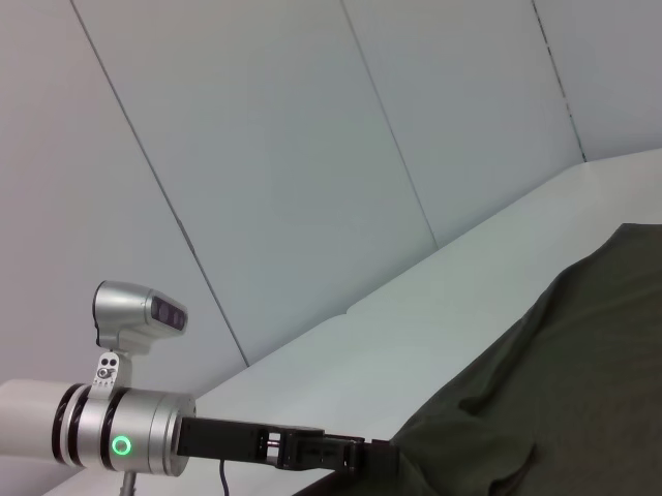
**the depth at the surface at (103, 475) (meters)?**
Maybe 0.727 m.

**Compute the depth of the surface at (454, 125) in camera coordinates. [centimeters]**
Roughly 110.3 cm.

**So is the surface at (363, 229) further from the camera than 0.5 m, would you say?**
Yes.

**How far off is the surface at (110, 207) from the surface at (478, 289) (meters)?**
Around 0.489 m.

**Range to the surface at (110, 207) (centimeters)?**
Roughly 82.5 cm from the viewpoint.

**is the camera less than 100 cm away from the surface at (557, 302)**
Yes.

